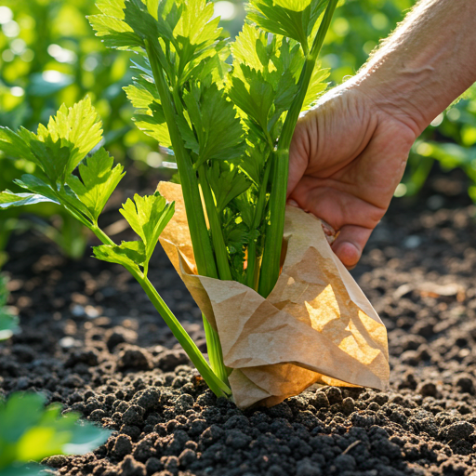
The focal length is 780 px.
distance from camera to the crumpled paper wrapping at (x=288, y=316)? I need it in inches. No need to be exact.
Approximately 23 in.

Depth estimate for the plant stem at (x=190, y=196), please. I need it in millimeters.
Approximately 581 mm.

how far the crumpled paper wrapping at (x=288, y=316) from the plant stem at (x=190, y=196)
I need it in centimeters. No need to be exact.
Approximately 12 cm.

